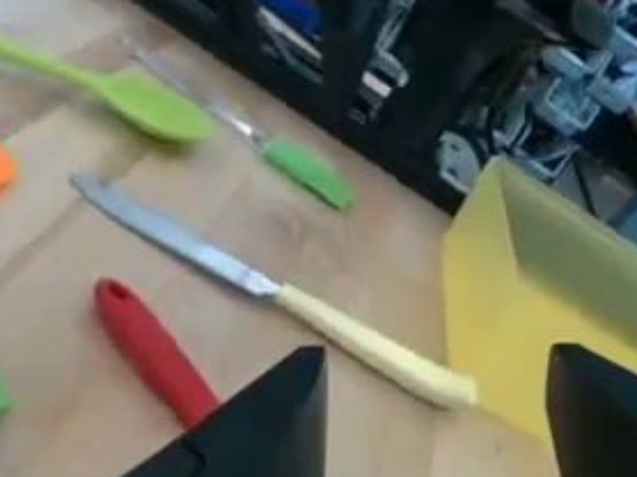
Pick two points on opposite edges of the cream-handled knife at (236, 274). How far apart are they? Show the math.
Physical size: about 21.4 cm
Endpoints: (72, 184), (472, 403)
Size in pixels = sqrt((472 - 72)^2 + (403 - 184)^2) = 456 px
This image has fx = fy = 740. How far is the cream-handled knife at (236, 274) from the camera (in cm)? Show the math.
Depth = focal length * physical size / size in pixels = 740 * 21.4 / 456 = 34.7 cm
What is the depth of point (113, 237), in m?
0.322
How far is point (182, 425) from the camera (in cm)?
26.7
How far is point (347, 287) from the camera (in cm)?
39.9
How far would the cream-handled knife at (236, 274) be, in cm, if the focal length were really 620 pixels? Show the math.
Depth = focal length * physical size / size in pixels = 620 * 21.4 / 456 = 29.1 cm
